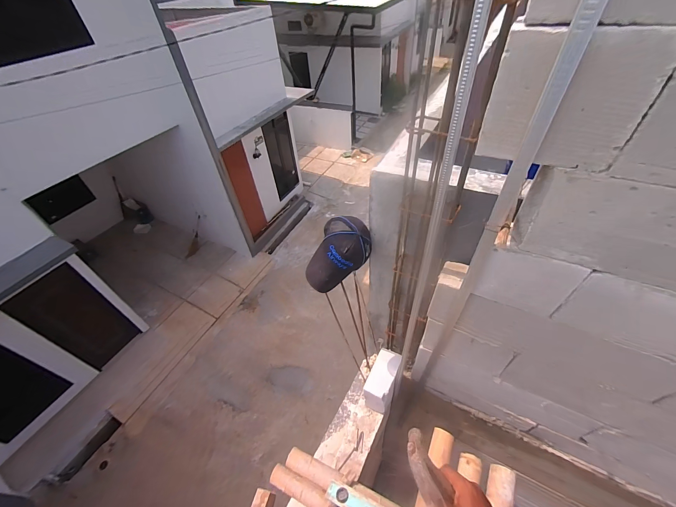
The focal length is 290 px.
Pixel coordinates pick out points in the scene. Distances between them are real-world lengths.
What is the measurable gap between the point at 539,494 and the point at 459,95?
8.081ft

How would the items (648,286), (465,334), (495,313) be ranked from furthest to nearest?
(465,334)
(495,313)
(648,286)

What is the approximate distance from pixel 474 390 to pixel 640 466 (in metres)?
0.575

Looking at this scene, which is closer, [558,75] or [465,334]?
[558,75]

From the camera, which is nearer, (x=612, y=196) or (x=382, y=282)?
(x=612, y=196)

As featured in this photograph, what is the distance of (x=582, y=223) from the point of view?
1.859 feet

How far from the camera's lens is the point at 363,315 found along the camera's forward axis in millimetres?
1393

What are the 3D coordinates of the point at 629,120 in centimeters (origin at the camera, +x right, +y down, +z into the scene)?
(43.6, -19.9, 43.7)

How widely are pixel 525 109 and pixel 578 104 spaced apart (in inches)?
2.79

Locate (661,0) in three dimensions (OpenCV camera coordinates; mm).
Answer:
(391, -305, 354)

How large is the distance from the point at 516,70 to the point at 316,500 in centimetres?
141.2

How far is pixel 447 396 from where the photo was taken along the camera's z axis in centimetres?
127.2

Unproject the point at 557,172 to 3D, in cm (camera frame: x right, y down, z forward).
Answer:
(39.4, -14.6, 52.5)

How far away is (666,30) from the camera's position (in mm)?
366

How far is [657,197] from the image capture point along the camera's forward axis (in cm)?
48.1

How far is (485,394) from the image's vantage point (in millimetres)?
1151

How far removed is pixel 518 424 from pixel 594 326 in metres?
0.727

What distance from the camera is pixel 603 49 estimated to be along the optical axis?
40.2cm

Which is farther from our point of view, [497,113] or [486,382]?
[486,382]

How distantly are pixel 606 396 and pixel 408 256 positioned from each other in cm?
69.7

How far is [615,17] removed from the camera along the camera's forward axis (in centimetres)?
37.9

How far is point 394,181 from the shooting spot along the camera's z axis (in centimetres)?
88.8

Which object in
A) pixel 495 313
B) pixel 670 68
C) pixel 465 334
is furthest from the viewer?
pixel 465 334
